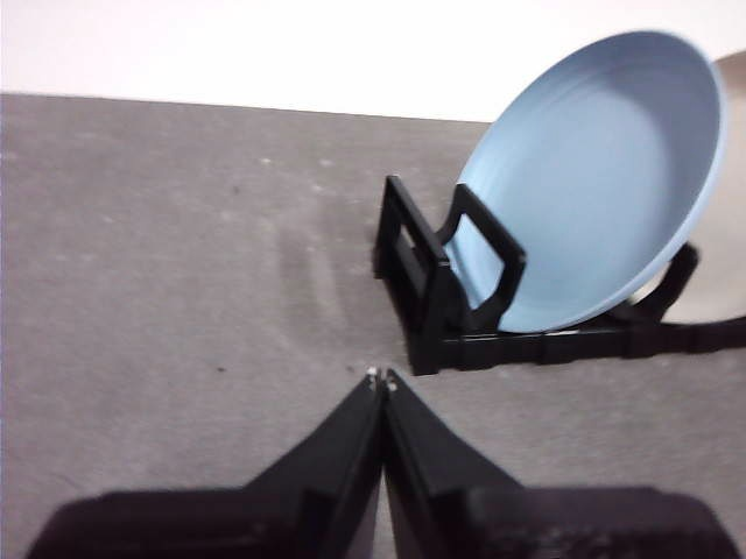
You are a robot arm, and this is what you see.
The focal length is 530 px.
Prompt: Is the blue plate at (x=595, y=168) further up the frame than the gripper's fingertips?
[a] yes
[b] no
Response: a

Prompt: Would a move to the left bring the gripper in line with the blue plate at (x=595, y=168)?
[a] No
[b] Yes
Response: a

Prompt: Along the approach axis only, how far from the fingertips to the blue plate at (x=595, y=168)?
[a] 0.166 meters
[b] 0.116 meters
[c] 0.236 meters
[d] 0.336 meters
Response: c

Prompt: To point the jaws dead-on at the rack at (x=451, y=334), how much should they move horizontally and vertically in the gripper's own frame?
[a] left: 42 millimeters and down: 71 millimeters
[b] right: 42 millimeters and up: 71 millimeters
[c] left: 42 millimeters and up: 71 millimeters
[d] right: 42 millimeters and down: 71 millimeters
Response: d

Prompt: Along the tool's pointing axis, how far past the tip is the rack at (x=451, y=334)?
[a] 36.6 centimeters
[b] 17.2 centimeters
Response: b

